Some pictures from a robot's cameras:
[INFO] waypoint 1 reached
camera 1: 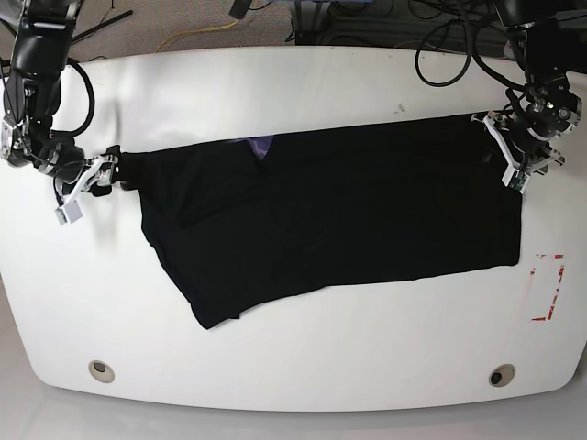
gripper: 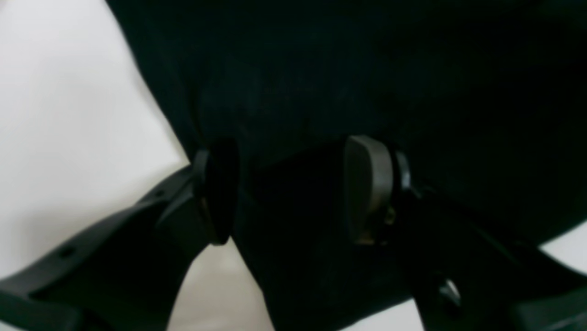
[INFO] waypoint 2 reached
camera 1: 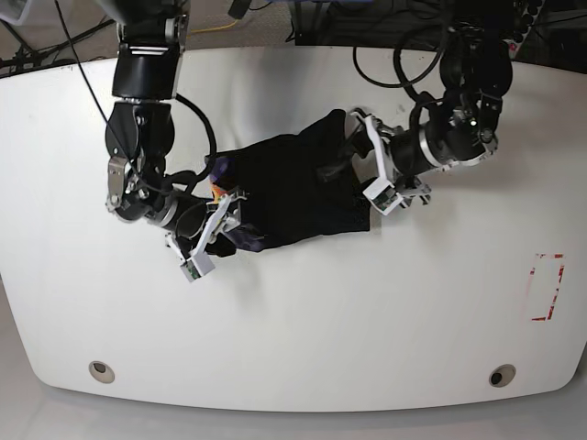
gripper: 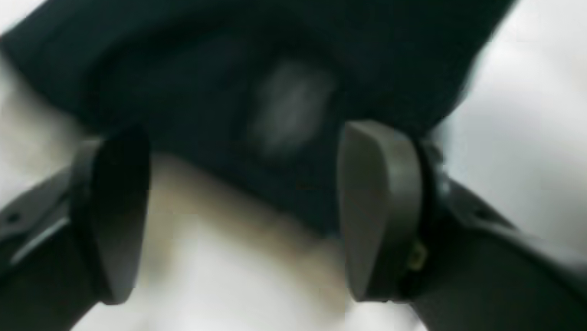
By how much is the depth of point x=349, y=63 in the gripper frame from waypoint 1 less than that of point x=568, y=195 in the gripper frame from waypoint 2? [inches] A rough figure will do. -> 4 inches
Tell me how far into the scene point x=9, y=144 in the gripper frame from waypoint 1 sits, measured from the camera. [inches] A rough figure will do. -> About 7 inches
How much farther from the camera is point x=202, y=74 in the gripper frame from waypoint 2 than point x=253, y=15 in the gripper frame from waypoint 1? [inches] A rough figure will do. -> 2 inches
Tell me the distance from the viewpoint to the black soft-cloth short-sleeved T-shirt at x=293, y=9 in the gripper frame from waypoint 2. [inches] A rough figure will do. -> About 8 inches
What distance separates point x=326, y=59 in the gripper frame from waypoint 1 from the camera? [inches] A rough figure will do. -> About 5 inches
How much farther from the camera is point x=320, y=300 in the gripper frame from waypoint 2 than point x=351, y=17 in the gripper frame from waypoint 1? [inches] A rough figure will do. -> 3 inches
